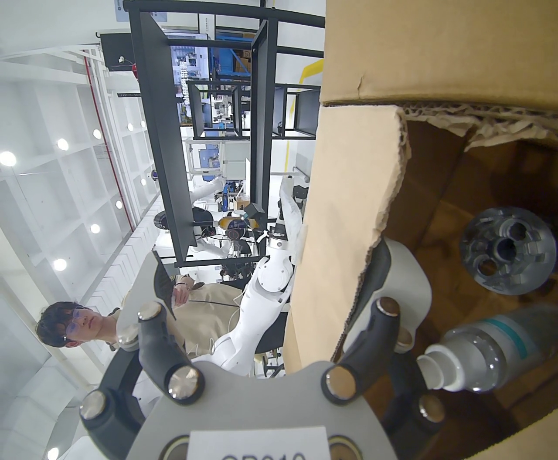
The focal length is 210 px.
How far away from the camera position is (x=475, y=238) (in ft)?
0.485

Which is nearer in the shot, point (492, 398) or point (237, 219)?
point (492, 398)

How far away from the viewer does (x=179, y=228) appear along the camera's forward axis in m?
0.759

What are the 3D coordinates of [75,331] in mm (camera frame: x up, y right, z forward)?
(-381, -752, 781)

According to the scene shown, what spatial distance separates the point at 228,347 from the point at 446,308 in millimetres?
543

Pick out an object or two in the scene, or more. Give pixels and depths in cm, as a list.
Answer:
- bottle (484, 353): 11.2 cm

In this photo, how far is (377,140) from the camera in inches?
4.26

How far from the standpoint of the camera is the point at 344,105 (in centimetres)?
13.8

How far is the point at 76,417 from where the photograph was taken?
9.585 ft

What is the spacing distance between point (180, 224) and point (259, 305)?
44.8 centimetres

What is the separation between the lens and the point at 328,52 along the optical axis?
0.142 metres

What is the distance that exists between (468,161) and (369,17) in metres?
0.184

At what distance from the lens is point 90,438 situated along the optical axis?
0.381 meters

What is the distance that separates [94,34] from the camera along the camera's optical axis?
2.405 m

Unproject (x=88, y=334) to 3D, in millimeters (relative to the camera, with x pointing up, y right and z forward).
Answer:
(-405, -725, 814)

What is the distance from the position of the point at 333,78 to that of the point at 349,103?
2.6 centimetres

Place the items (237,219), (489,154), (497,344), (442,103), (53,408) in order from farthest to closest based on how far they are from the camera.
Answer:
(53,408)
(237,219)
(489,154)
(497,344)
(442,103)

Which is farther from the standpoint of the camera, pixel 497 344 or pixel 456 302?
pixel 456 302
